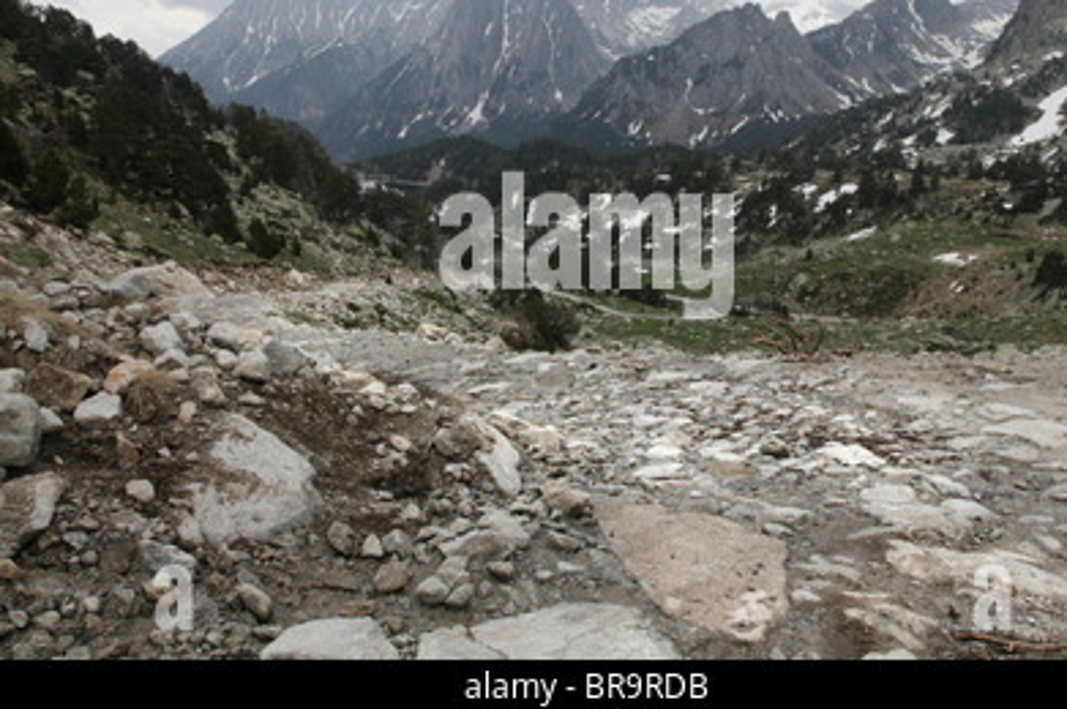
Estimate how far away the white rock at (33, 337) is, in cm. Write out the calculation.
Endpoints: (35, 317), (35, 352)
Physical span ≈ 29.4 cm
Span in the image = 352 − 317 = 35 px
Focal length ≈ 640 px
Distance = focal length × physical span / span in the image = 640 × 29.4 / 35 = 537.6 cm
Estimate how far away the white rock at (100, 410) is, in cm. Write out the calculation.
Endpoints: (73, 413), (122, 408)
Physical span ≈ 38.2 cm
Span in the image = √((122 − 73)² + (413 − 408)²) = 49 px
Distance = focal length × physical span / span in the image = 640 × 38.2 / 49 = 498.9 cm
